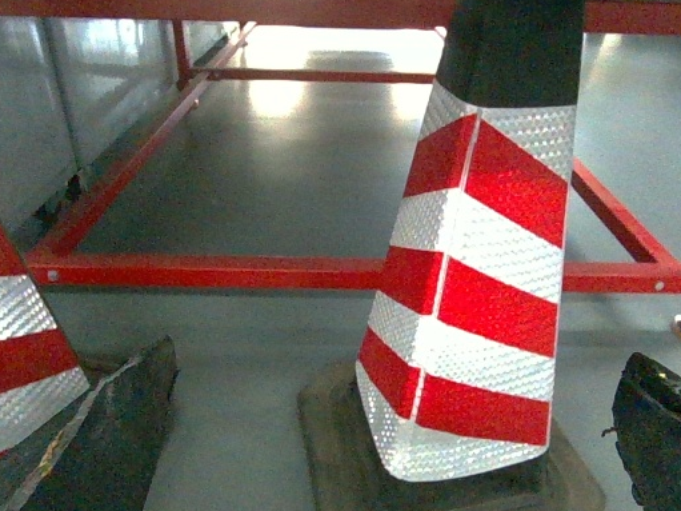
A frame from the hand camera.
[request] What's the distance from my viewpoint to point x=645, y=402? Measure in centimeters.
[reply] about 8.9 centimeters
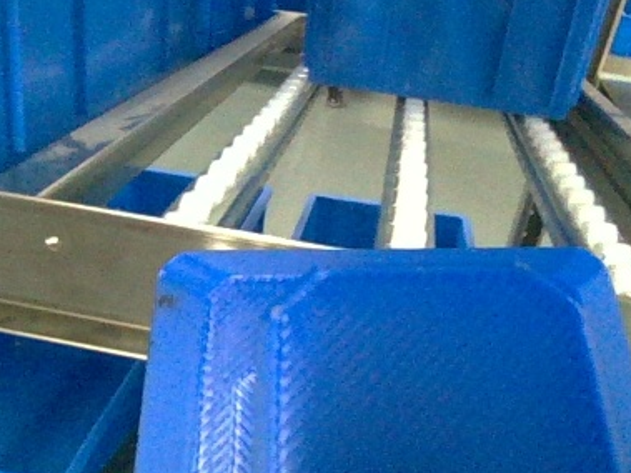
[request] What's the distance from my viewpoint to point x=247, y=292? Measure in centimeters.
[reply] about 7.3 centimeters
